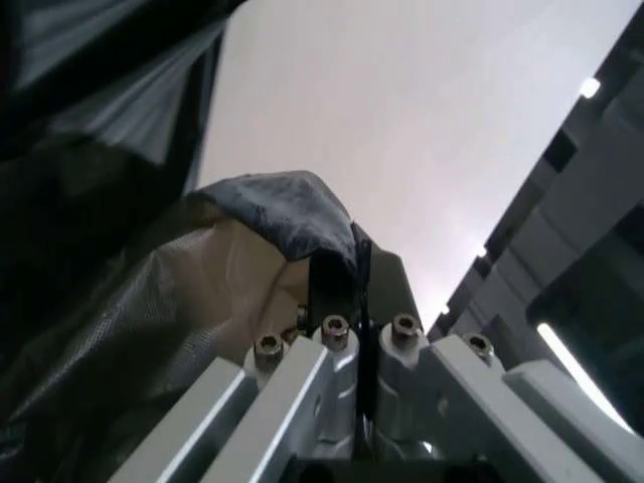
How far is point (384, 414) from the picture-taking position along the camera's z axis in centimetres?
9.6

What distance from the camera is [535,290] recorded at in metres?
3.78

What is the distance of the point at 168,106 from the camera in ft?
0.82

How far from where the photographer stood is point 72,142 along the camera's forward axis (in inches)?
8.03

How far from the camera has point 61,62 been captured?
17.0 cm

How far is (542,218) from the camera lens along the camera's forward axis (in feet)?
11.23

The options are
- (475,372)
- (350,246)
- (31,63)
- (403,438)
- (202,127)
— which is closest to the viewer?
(475,372)

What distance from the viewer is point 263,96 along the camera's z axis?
1.266 feet

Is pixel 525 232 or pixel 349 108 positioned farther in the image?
pixel 525 232

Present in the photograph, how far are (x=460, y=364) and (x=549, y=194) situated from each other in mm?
3957

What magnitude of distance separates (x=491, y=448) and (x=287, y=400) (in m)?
0.04

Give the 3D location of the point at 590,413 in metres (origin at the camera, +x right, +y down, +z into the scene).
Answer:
(0.056, 0.027, 0.067)

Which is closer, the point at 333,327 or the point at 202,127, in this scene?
the point at 333,327

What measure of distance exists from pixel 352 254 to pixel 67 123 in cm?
18.7

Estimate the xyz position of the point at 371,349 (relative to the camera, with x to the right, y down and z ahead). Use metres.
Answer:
(0.016, 0.025, 0.100)

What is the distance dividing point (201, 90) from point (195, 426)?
265mm

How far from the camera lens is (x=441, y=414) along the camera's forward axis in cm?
8.0
